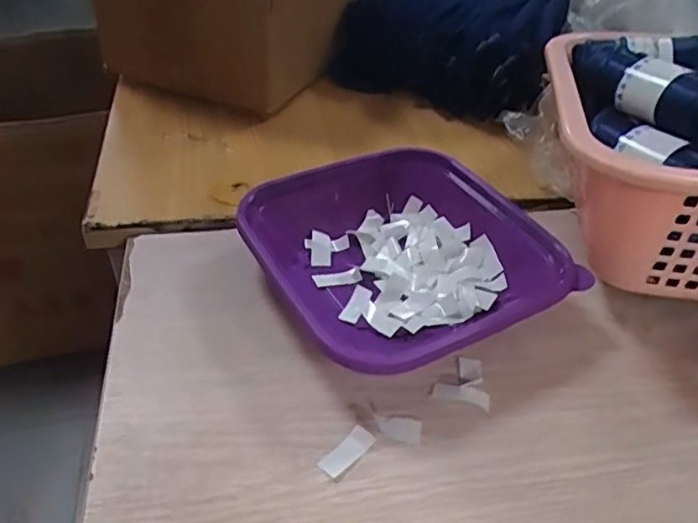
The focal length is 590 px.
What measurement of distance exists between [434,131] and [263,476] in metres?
0.39

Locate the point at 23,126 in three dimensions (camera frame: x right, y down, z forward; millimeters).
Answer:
(-524, -218, 942)

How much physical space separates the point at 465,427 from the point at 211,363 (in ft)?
0.50

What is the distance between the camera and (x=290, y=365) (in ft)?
1.15

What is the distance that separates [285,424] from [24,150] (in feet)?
2.60

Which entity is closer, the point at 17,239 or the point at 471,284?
the point at 471,284

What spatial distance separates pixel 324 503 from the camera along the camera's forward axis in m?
0.29

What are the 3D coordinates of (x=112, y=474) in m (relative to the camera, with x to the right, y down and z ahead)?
(-0.118, 0.106, 0.292)

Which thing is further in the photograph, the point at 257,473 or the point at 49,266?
the point at 49,266

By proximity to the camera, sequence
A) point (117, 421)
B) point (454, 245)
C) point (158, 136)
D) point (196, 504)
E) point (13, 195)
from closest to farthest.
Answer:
1. point (196, 504)
2. point (117, 421)
3. point (454, 245)
4. point (158, 136)
5. point (13, 195)

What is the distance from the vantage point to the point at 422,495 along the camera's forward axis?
11.78 inches

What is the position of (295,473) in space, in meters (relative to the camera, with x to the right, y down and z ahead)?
(-0.028, 0.110, 0.303)

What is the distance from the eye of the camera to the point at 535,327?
0.39 m

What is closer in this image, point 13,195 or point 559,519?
point 559,519

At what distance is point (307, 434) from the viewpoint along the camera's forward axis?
0.32 m

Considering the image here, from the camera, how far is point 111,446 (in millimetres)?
302

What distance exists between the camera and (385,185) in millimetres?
453

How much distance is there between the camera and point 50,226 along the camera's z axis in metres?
0.97

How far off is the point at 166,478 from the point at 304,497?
0.07 meters

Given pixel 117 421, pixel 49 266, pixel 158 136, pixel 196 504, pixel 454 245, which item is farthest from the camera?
pixel 49 266

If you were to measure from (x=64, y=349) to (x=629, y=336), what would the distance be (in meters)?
1.15

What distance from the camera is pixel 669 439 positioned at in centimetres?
33.1

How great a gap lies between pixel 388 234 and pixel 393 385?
0.13 meters
